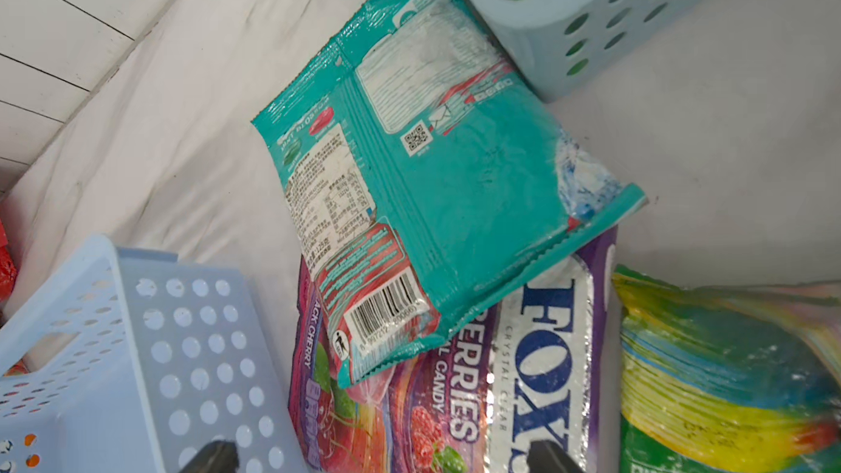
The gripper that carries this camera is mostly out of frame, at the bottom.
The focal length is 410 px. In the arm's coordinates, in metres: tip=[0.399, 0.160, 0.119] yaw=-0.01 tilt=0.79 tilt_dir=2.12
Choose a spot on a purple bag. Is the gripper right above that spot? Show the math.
Purple bag: at (445, 421)
Going straight down, the gripper lands at: (474, 402)
Error right in the image ≈ -0.014 m
Error up in the image ≈ -0.009 m
Image right, in the arm's axes = (cos(yaw), sin(yaw)) = (cos(-0.01), sin(-0.01)) = (1.000, -0.010)
Image up, in the arm's axes = (-sin(yaw), cos(yaw)) = (0.010, 1.000)
Move = error right × image right + error up × image up = -0.014 × (1.000, -0.010) + (-0.009) × (0.010, 1.000) = (-0.014, -0.009) m
New position = tip + move = (0.399, 0.160) + (-0.014, -0.009) = (0.385, 0.151) m
Distance to move = √((-0.014)² + (-0.009)²) = 0.017 m
Lined up (within 0.02 m)? 0.017 < 0.02, so yes
